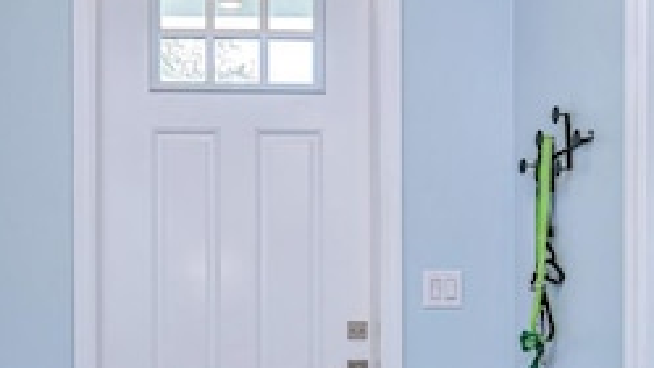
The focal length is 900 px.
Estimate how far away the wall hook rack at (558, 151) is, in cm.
241.8
